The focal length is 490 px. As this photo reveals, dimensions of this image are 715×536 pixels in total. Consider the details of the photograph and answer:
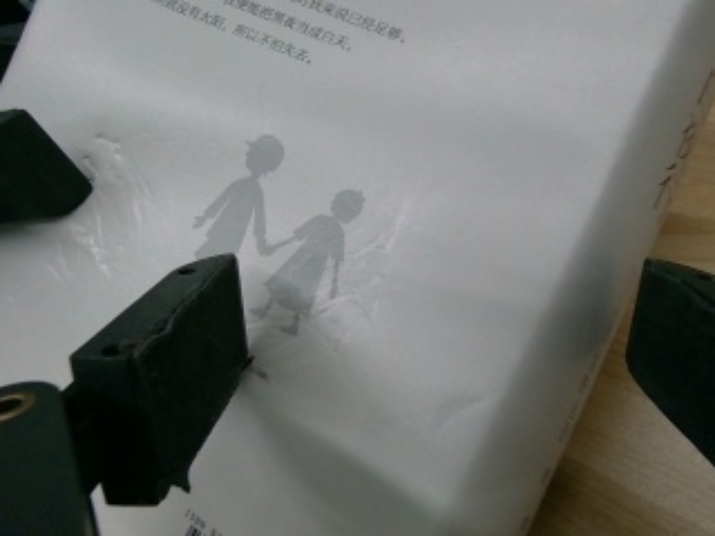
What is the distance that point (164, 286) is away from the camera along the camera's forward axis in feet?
0.26

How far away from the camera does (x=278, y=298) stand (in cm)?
10.5

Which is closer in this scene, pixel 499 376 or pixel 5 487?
pixel 5 487

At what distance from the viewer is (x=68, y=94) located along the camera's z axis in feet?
0.41

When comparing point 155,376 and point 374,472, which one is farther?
point 374,472

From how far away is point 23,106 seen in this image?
0.13 m

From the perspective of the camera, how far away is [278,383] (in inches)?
3.90

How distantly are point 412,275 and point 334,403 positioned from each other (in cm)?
3.0

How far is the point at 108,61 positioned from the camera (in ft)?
0.41

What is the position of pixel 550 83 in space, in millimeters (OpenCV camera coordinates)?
(38, -36, 92)

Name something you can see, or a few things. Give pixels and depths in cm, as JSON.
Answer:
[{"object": "creased cover", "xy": [427, 168], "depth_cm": 9.8}]

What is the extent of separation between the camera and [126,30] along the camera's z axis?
12.5cm

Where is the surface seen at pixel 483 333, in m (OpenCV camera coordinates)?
(0.024, 0.013, 0.091)

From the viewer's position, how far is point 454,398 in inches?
3.59

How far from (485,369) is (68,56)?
4.99 inches

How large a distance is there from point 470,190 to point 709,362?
5.0 cm

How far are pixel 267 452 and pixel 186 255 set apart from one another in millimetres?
47

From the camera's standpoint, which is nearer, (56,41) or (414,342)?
(414,342)
